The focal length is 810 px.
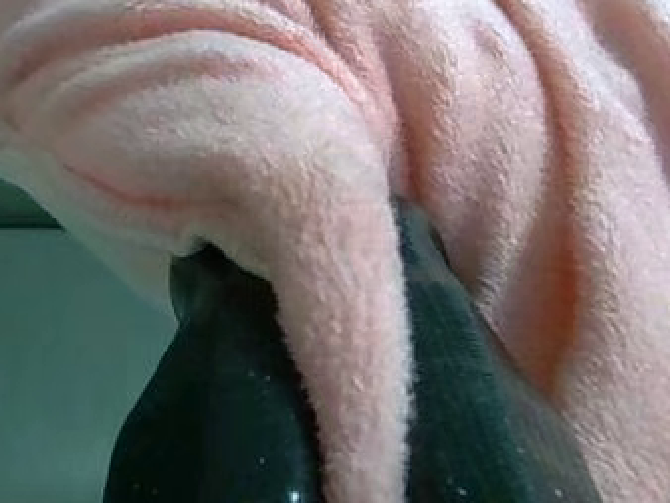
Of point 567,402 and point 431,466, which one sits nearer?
point 431,466

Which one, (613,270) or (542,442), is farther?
(613,270)

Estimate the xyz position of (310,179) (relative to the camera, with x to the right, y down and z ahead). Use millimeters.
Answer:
(-2, -6, 70)

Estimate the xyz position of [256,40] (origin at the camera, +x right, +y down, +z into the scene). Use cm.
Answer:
(-1.0, -2.8, 10.5)

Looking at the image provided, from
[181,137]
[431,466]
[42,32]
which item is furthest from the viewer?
[42,32]

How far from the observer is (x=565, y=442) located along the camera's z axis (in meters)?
0.067

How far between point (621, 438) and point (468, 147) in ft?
0.129

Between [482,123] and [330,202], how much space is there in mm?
43

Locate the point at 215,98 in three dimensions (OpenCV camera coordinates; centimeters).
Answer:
(-1.3, -1.7, 8.8)

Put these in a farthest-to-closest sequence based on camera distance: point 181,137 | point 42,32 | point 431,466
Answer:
point 42,32 > point 181,137 > point 431,466

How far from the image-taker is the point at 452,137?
102mm

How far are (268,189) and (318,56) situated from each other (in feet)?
0.126

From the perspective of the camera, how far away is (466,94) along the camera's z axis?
0.106m

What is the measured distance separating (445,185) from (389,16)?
28 mm

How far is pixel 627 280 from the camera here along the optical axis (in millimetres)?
92

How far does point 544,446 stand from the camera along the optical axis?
6.3cm

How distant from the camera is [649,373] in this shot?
0.279 ft

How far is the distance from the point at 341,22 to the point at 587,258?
1.77 inches

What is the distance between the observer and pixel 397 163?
0.102 m

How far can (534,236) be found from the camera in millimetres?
98

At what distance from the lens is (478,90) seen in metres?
0.107
